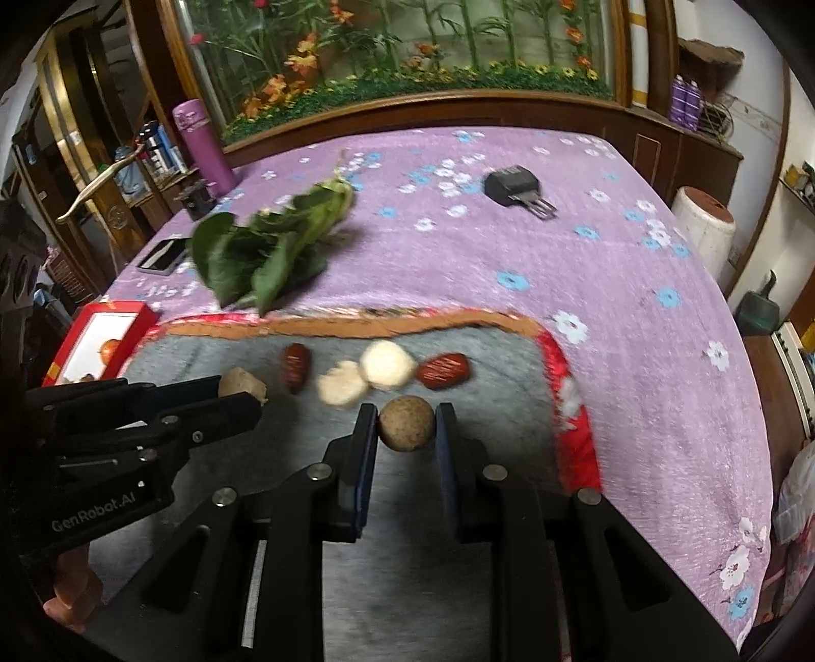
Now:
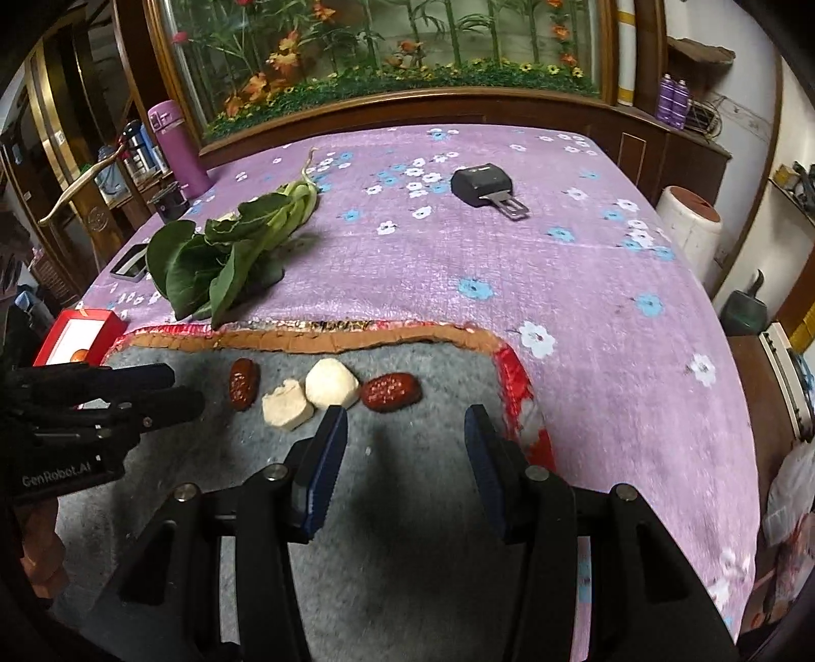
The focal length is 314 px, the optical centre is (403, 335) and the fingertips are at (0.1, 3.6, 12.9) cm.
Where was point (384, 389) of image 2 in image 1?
[438, 368]
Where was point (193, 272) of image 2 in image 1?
[238, 262]
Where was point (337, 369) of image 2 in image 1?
[393, 351]
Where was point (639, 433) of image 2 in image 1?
[663, 410]
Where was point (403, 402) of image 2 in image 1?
[455, 380]
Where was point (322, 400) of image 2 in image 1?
[379, 379]
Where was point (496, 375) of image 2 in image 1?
[539, 355]
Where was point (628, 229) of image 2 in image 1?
[648, 228]
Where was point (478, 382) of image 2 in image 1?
[523, 361]
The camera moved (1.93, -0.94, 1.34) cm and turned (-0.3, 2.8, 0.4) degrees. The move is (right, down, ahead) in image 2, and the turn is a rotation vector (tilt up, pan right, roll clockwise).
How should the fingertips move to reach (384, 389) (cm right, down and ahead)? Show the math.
In image 1: (438, 368)
Lens distortion: small
With the camera's turn undone = (438, 368) rotated by (0.3, -2.8, -0.4) degrees = (423, 366)
Parallax in x = 423 - 384 = 39 px
Pixels from centre = 423 - 403 = 20 px
Depth = (focal length * move right - pixels from centre * move ahead) / parallax = (314 * 1.93 - 20 * 1.34) / 39 = (606.02 - 26.8) / 39 = 579.22 / 39 = 14.9 cm
Right of the camera = (x - centre x) * depth / focal length = (384 - 403) * 14.9 / 314 = -0.9 cm
Down from the camera = (y - centre y) * depth / focal length = (389 - 335) * 14.9 / 314 = 2.6 cm
Offset = (right, down, depth) - fingertips = (-0.9, 2.6, 14.9) - (0.1, 3.6, 12.9) = (-1.0, -1.0, 2.0) cm
Is that point where the fingertips would close? no
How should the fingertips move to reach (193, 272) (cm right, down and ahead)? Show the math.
In image 1: (238, 262)
Lens distortion: too large to triangulate
Depth by eye: about 20.1 cm
Right of the camera: about -16.4 cm
Down from the camera: about -4.9 cm
Offset = (right, down, depth) - fingertips = (-16.4, -4.9, 20.1) - (0.1, 3.6, 12.9) = (-16.5, -8.5, 7.2) cm
Is that point where the fingertips would close? no
